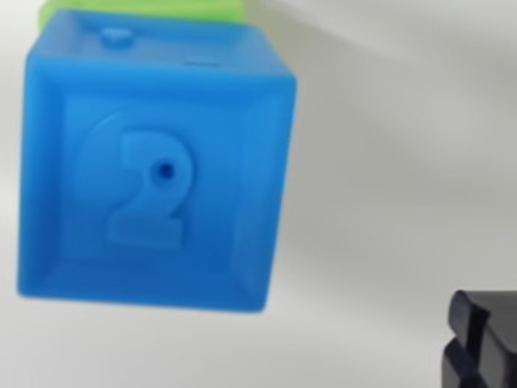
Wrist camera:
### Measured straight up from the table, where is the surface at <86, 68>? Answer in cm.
Its height is 10.2 centimeters.

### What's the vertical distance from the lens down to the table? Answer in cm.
It's 24.5 centimeters up.

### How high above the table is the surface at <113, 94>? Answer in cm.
It's 10.2 centimeters up.

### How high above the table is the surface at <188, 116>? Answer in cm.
It's 10.1 centimeters up.

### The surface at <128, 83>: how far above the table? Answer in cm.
Its height is 10.2 centimeters.

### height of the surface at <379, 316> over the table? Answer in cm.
Its height is 0.0 centimeters.

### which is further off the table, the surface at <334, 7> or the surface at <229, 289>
The surface at <229, 289> is higher.

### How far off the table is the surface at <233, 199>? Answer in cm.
Its height is 10.1 centimeters.

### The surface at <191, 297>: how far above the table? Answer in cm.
Its height is 10.4 centimeters.

